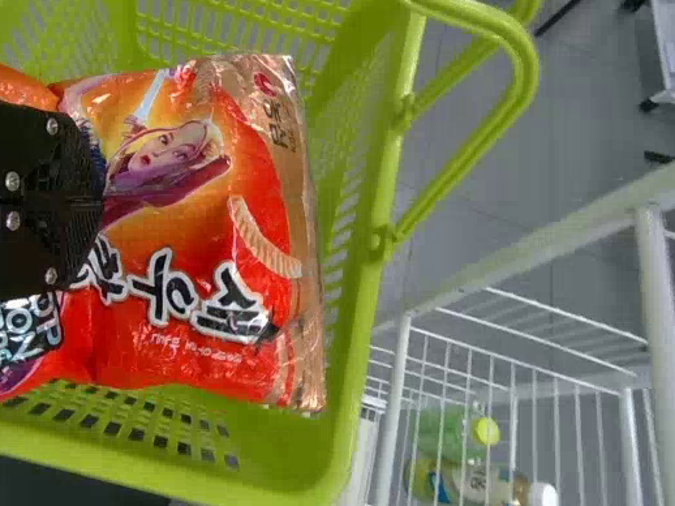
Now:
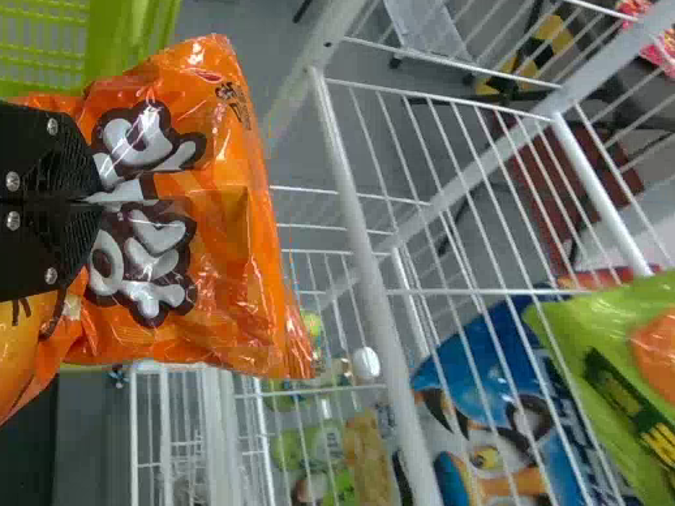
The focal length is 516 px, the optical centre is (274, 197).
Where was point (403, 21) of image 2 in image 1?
[674, 53]
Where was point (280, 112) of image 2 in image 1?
[565, 237]
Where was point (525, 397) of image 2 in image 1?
out of view
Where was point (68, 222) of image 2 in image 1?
on the gripper
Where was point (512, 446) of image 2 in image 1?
out of view
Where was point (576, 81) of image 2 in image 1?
out of view
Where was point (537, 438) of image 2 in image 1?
out of view
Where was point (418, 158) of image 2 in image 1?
hidden
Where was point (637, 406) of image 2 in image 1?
out of view
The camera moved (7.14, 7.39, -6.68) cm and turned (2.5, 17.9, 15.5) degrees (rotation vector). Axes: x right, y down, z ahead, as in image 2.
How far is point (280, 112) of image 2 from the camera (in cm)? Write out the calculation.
Same point in image 1: (565, 237)
Lens distortion: small
With the camera's turn undone = (565, 237) rotated by (-2.5, -17.9, -15.5) degrees = (384, 204)
Disparity in x = 384 - 280 = 104 px
Pixels from centre = 384 - 274 = 110 px
Depth = (focal length · move right - pixels from centre · move ahead) / disparity = (516 · 7.14 - 110 · (-6.68)) / 104 = (3684.24 - (-734.8)) / 104 = 4419.04 / 104 = 42.5 cm
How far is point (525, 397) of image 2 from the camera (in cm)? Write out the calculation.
Same point in image 1: out of view, so can't triangulate
Depth ≈ 38.9 cm
